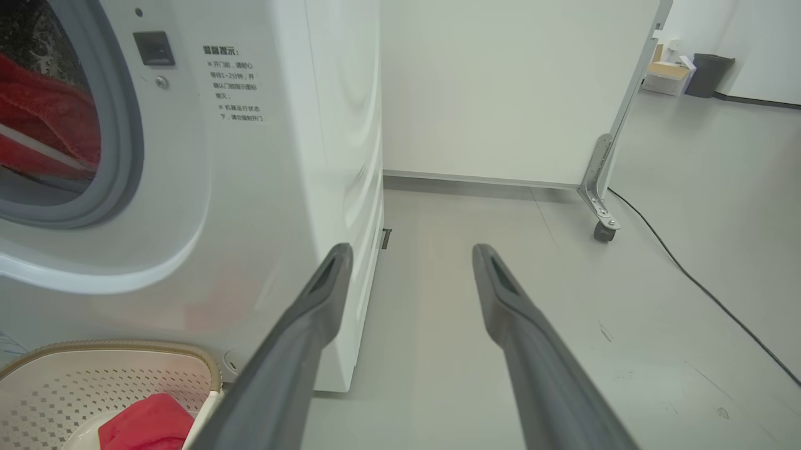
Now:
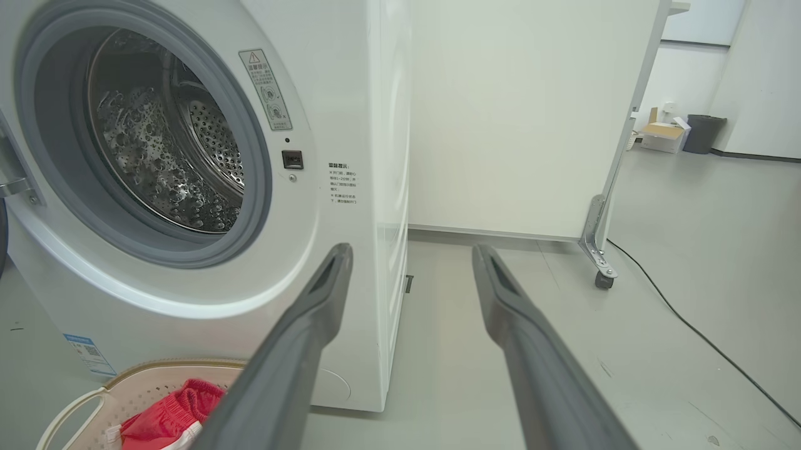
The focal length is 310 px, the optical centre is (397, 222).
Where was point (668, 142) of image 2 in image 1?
[671, 83]
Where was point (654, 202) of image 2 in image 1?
[656, 147]
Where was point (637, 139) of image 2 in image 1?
[638, 80]
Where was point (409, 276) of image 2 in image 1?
[386, 230]
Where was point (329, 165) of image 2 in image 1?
[205, 50]
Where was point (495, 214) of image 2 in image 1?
[485, 157]
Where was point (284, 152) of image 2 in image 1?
[138, 36]
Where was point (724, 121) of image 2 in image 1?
[732, 62]
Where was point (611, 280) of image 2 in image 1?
[612, 232]
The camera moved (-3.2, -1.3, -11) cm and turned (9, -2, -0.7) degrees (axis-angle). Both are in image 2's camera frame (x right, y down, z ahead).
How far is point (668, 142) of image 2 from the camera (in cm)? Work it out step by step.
Same point in image 1: (671, 83)
Lens distortion: too large to triangulate
Depth by eye ≈ 216.7 cm
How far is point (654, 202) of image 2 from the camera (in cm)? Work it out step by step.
Same point in image 1: (656, 147)
Lens distortion: small
Corrected for the turn = (656, 147) rotated by (-9, 2, 0.7) degrees = (669, 199)
Disparity in x = 669 - 654 = 15 px
Pixels from centre = 669 - 397 = 272 px
Depth = (focal length × move right - pixels from centre × move ahead) / disparity = (310 × (-3.2) - 272 × (-11)) / 15 = (-992 - (-2992)) / 15 = 2000 / 15 = 133.3 cm
